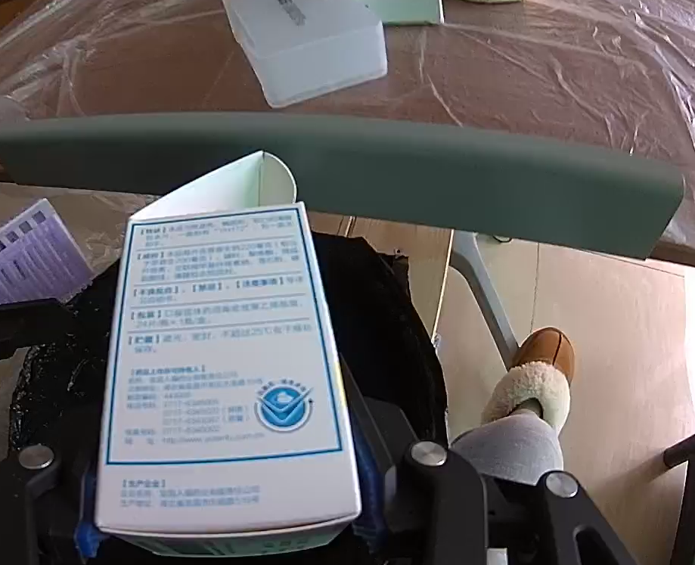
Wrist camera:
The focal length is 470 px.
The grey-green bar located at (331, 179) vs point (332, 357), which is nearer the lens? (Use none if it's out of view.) In the depth comparison of the grey-green bar located at (331, 179) and point (332, 357), the closer one is point (332, 357).
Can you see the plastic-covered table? yes
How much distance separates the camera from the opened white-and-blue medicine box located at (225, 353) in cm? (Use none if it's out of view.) From the lens, the opened white-and-blue medicine box located at (225, 353) is about 8.6 cm away.
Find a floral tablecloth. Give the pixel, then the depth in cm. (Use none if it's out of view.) none
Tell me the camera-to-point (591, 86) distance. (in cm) From where the picture was taken, point (591, 86) is about 17.2 cm away.
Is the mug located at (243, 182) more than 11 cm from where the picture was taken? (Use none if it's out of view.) none
